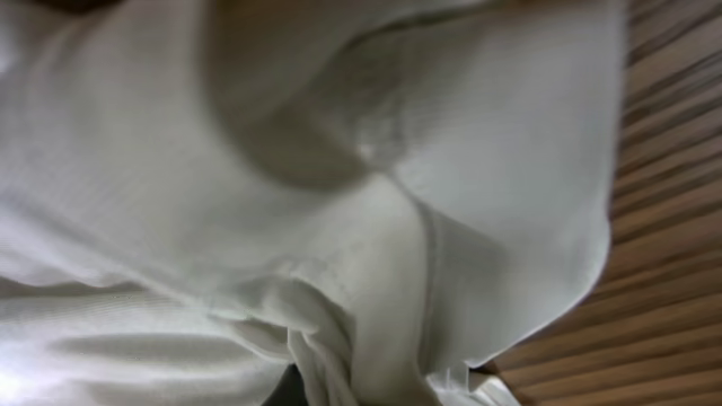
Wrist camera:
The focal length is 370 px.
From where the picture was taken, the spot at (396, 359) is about 8.0 cm away.
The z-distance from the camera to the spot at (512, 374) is 9.8 cm.
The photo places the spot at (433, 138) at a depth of 6.4 cm.
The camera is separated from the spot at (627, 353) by 8.5 cm.
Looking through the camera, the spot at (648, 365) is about 8.6 cm away.
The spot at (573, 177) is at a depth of 6.5 cm.
